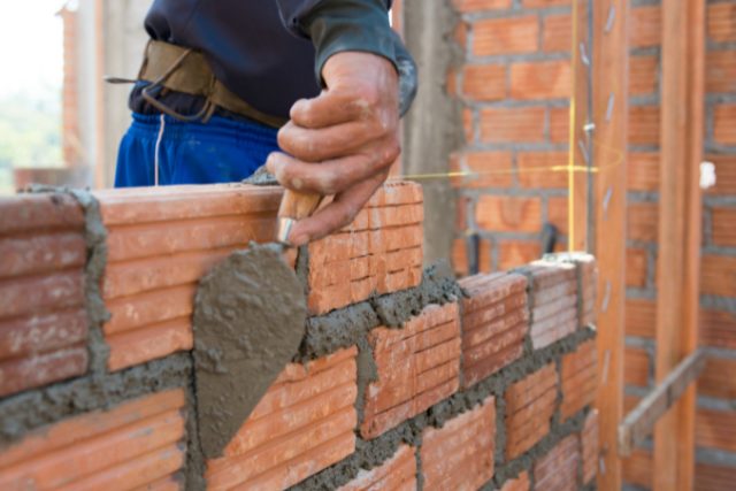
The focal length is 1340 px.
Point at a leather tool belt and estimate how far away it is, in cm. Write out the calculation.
Pixel: (192, 84)
Opposite edges: (144, 59), (282, 125)
Apparent size = √((282 − 144)² + (125 − 59)²) = 153 px
Real size ≈ 21.1 cm
Depth = focal length × real size / apparent size = 1340 × 21.1 / 153 = 184.8 cm
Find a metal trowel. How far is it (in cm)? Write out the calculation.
Pixel: (246, 328)
Opposite edges: (205, 454), (292, 192)
Apparent size = √((292 − 205)² + (454 − 192)²) = 276 px
Real size ≈ 28.7 cm
Depth = focal length × real size / apparent size = 1340 × 28.7 / 276 = 139.3 cm
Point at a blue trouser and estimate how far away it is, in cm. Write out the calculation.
Pixel: (191, 151)
Opposite edges: (117, 156), (277, 145)
Apparent size = √((277 − 117)² + (156 − 145)²) = 160 px
Real size ≈ 22.2 cm
Depth = focal length × real size / apparent size = 1340 × 22.2 / 160 = 185.9 cm
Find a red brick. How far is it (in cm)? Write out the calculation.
Pixel: (412, 368)
Opposite edges: (367, 437), (454, 304)
Apparent size = √((454 − 367)² + (437 − 304)²) = 159 px
Real size ≈ 20.0 cm
Depth = focal length × real size / apparent size = 1340 × 20.0 / 159 = 168.6 cm
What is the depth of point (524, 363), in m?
1.998
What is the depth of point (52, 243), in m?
1.242
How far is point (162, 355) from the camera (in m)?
1.345
